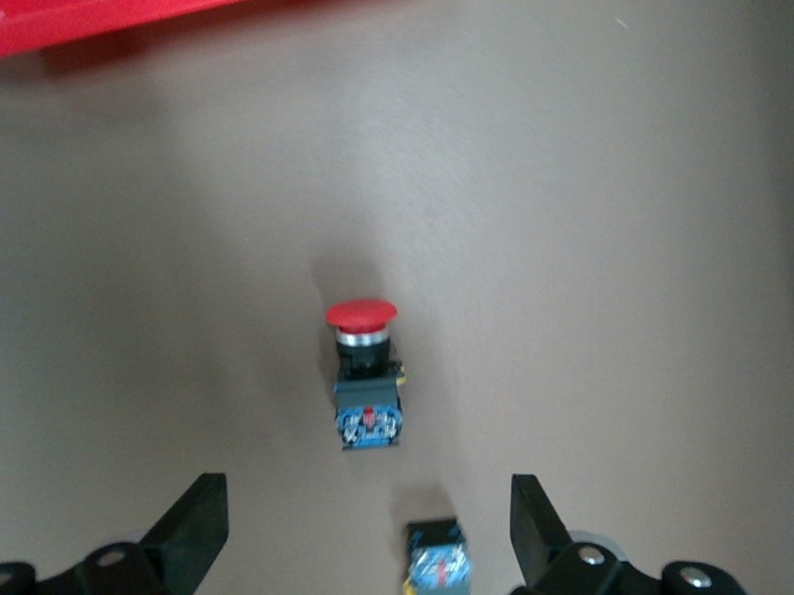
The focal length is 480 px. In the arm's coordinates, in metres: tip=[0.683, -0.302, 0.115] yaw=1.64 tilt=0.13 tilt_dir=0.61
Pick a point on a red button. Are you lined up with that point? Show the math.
Red button: pixel (365, 372)
Spot straight below the gripper: (370, 386)
Offset right in the image ≈ -0.003 m
Offset up in the image ≈ 0.006 m
Image right, in the arm's axes = (cos(yaw), sin(yaw)) = (cos(1.64), sin(1.64)) = (-0.069, 0.998)
Image up, in the arm's axes = (-sin(yaw), cos(yaw)) = (-0.998, -0.069)
Move = offset right × image right + offset up × image up = -0.003 × (-0.069, 0.998) + 0.006 × (-0.998, -0.069) = (-0.006, -0.003) m
Target = tip + move = (0.683, -0.302) + (-0.006, -0.003) = (0.677, -0.305) m
Distance to move = √((-0.006)² + (-0.003)²) = 0.007 m
Lined up (within 0.02 m)? 0.007 < 0.02, so yes
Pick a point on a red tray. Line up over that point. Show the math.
Red tray: pixel (99, 22)
Spot straight below the gripper: (370, 386)
Offset right in the image ≈ -0.117 m
Offset up in the image ≈ 0.179 m
Image right, in the arm's axes = (cos(yaw), sin(yaw)) = (cos(1.64), sin(1.64)) = (-0.069, 0.998)
Image up, in the arm's axes = (-sin(yaw), cos(yaw)) = (-0.998, -0.069)
Move = offset right × image right + offset up × image up = -0.117 × (-0.069, 0.998) + 0.179 × (-0.998, -0.069) = (-0.171, -0.129) m
Target = tip + move = (0.683, -0.302) + (-0.171, -0.129) = (0.512, -0.431) m
Distance to move = √((-0.171)² + (-0.129)²) = 0.214 m
Lined up before the move (within 0.02 m)? 0.214 ≥ 0.02, so no
